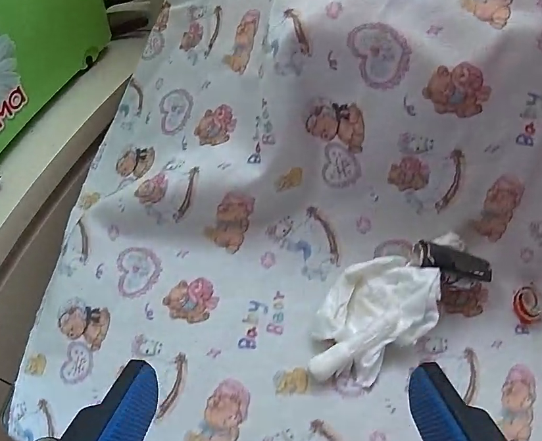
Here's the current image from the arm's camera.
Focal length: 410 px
1. I'd like the distance from the camera to pixel x=46, y=97. (in inches) Reply in plain English.
Depth: 13.4 inches.
2. Depth estimate for pixel x=104, y=173, please. (in inches) Reply in plain English.
11.7 inches from the camera.
3. Please tell me the depth of pixel x=173, y=56 as seen from the camera. (in inches) Reply in plain English.
It's 11.5 inches away.
4. Tell me how far it is between pixel x=104, y=173 and pixel x=46, y=97. (in inches) Reply in plain English.
They're about 5.2 inches apart.
